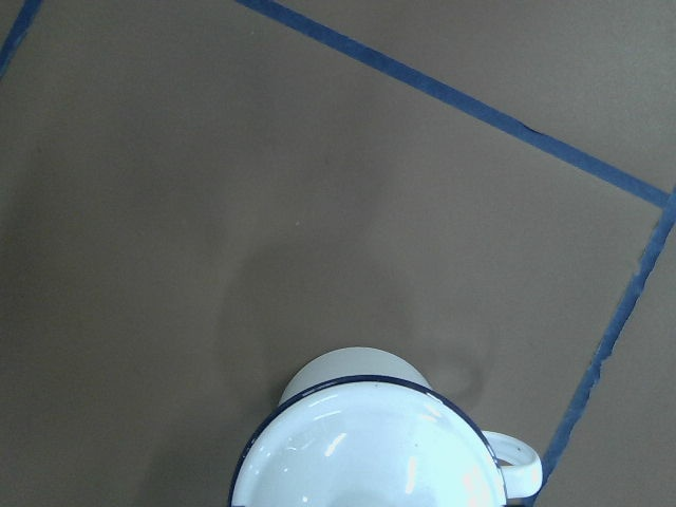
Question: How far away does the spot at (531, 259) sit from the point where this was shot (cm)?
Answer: 29.4 centimetres

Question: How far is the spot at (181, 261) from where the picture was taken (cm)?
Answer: 29.5 centimetres

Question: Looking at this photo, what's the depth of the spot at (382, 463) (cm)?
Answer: 18.4 centimetres

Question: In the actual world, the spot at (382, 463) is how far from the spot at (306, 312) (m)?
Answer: 0.124 metres

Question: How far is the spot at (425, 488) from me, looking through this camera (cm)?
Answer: 18.3 centimetres

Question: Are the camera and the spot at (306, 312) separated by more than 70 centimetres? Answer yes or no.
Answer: No

